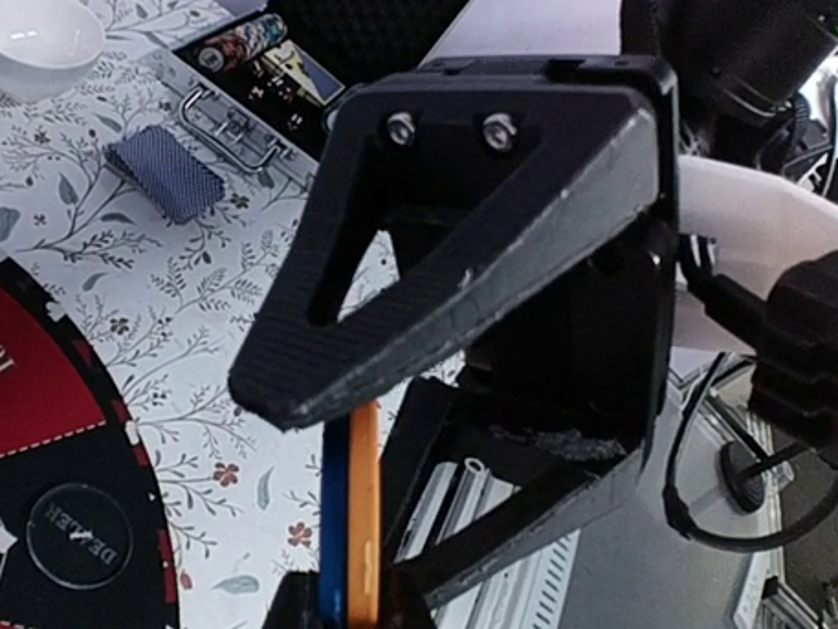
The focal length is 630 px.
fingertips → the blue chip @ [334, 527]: 2.3 cm
